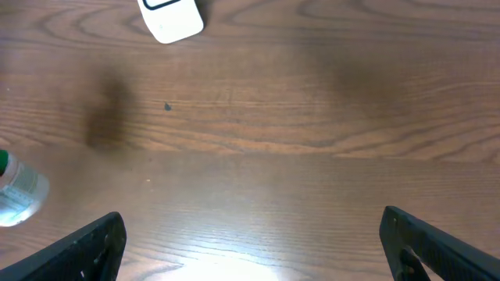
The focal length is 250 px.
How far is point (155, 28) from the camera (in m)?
0.42
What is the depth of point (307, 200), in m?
0.39
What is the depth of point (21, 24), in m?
0.52
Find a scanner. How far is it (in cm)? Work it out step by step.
Location: (173, 18)
Opposite edges: (145, 21), (202, 21)
Apparent size = 202 - 145 = 57 px
Actual size ≈ 9.3 cm
Distance from the camera = focal length * actual size / apparent size = 250 * 9.3 / 57 = 40.8 cm
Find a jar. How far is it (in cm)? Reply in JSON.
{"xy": [16, 191], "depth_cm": 27.0}
